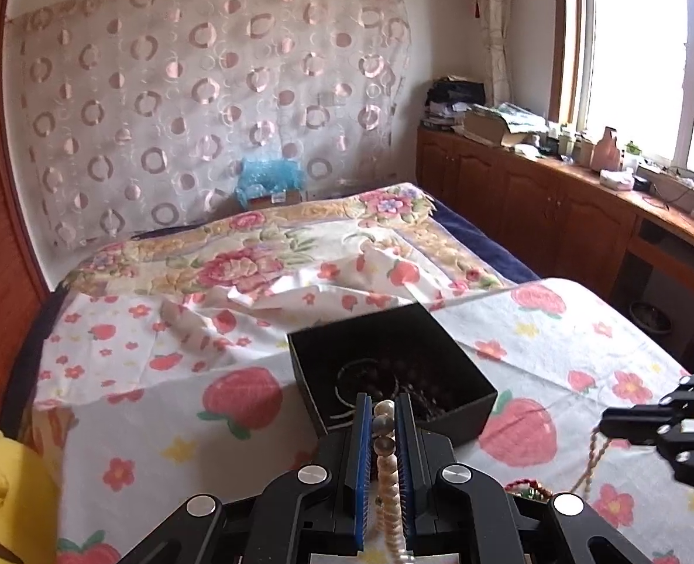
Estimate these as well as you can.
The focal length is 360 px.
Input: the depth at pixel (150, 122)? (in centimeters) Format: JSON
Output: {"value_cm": 156.2}
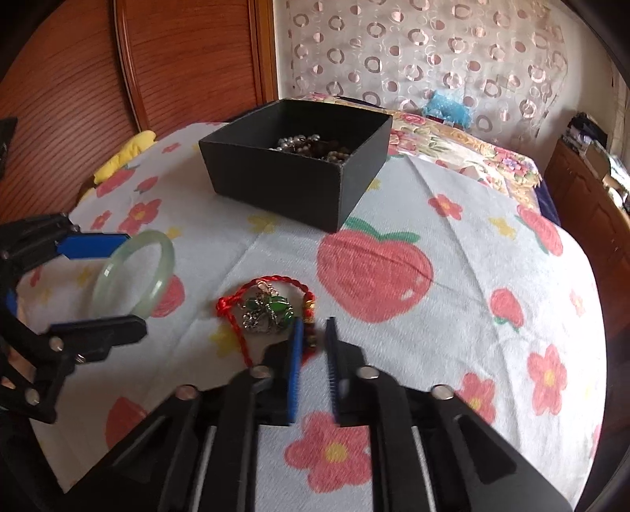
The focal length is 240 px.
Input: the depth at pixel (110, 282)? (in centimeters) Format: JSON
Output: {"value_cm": 12.1}
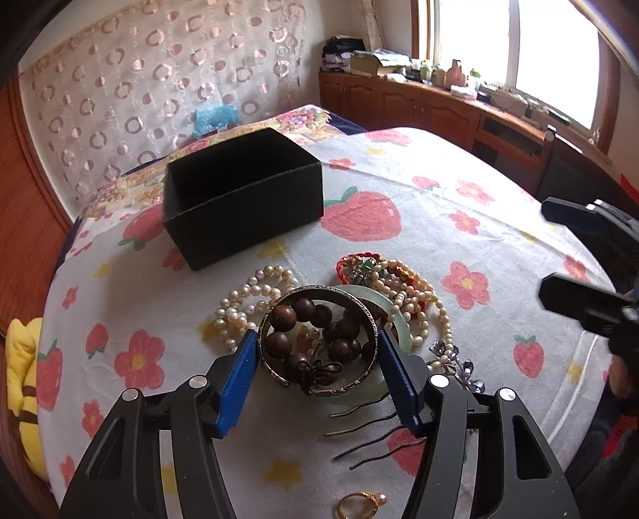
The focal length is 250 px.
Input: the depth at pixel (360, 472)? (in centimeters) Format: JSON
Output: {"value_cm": 9.6}
